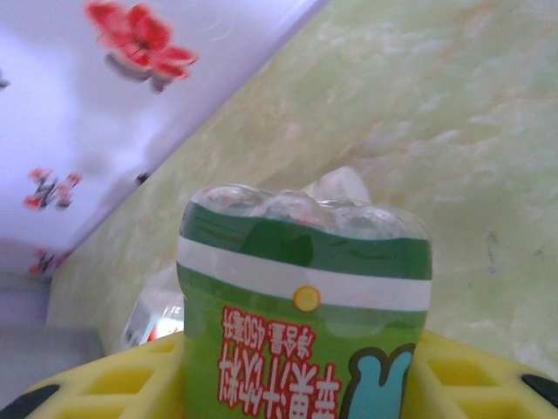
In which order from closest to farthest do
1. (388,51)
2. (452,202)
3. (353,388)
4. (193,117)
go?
(353,388)
(452,202)
(388,51)
(193,117)

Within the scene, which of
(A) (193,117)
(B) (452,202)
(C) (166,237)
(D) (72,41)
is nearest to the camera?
(B) (452,202)

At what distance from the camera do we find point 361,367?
2.37 inches

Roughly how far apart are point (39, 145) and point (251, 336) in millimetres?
525

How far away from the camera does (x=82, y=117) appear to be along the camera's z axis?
435 millimetres

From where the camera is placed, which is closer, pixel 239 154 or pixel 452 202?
pixel 452 202

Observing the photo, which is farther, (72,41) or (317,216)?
(72,41)

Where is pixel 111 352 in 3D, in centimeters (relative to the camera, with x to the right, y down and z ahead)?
(-23.2, 19.3, 45.8)

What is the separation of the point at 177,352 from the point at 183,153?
43.2 centimetres

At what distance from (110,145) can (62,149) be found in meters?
0.064

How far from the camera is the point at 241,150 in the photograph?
1.268ft

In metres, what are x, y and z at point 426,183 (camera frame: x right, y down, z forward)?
(0.101, -0.018, 0.236)

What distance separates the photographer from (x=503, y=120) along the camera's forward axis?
0.701ft

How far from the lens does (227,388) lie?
2.42 inches

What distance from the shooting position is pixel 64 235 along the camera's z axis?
2.076 feet

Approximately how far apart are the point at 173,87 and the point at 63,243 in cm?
42.5

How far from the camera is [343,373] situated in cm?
5.9

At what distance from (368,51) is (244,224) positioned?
11.62 inches

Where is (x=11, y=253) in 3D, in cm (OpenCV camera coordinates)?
(-52.1, 8.4, 64.8)

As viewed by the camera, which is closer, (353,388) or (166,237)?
(353,388)

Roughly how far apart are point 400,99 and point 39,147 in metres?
0.467

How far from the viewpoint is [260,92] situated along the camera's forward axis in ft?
1.294

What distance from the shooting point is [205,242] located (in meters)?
0.063
